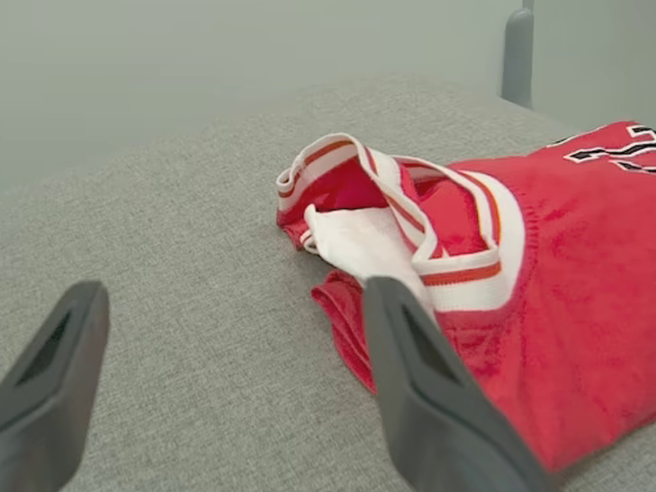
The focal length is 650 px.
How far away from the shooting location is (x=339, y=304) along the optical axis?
253 millimetres

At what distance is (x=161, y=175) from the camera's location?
391 millimetres

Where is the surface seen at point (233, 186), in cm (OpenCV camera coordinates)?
(-5.4, -3.4, 37.0)

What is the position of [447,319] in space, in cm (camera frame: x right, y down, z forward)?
(3.4, 2.1, 19.6)

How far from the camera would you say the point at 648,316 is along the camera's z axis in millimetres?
233

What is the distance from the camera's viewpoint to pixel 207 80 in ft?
2.455

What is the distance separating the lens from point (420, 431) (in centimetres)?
8.7

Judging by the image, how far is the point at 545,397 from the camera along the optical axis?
0.197 metres

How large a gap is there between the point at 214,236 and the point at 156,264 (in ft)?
0.111

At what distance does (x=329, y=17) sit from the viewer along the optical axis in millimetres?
789

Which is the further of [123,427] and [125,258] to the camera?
[125,258]

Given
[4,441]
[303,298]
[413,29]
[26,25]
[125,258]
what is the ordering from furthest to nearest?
[413,29], [26,25], [125,258], [303,298], [4,441]

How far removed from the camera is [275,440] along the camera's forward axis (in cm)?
22.5

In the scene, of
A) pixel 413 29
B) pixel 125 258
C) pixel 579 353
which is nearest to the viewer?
pixel 579 353

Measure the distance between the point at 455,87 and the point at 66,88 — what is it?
1.374 ft

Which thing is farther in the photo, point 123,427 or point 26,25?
point 26,25

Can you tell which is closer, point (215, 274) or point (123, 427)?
point (123, 427)

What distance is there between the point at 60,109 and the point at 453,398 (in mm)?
687

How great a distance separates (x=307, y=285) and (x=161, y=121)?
51.6 cm

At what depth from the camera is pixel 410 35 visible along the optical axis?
2.821ft

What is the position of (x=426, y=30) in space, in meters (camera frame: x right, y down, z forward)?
(0.124, -0.278, 0.868)

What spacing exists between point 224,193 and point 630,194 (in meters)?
0.196

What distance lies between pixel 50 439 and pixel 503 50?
0.960 m
